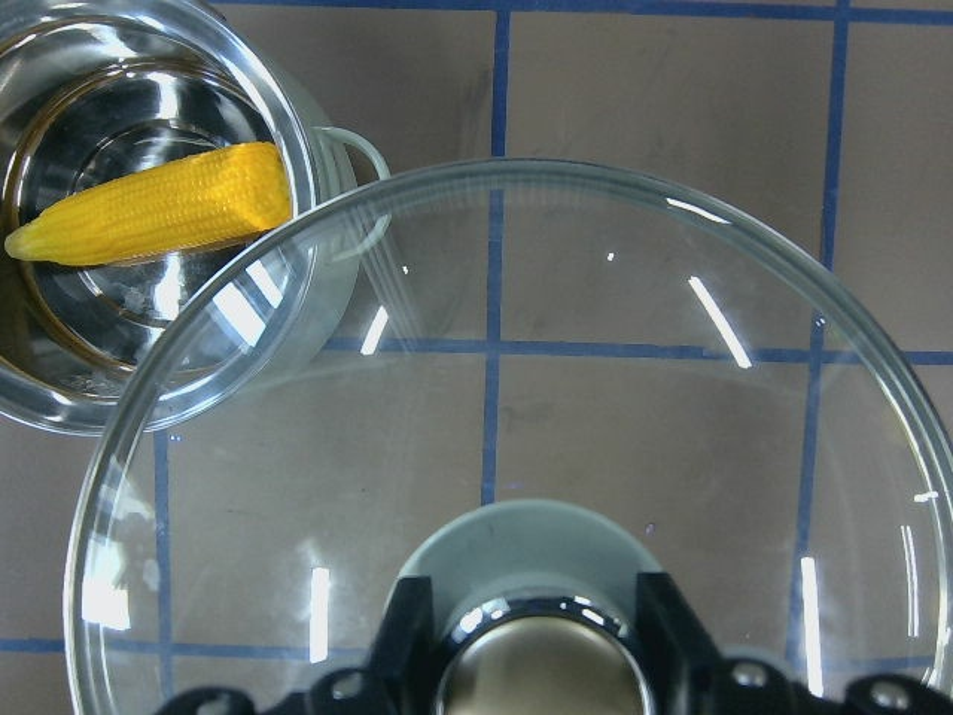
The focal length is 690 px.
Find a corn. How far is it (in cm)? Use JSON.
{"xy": [227, 194], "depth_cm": 39.2}
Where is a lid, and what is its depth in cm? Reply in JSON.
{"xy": [587, 335], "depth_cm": 48.2}
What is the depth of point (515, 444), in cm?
49.4
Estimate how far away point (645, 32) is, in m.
0.47
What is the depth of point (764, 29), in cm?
47.4
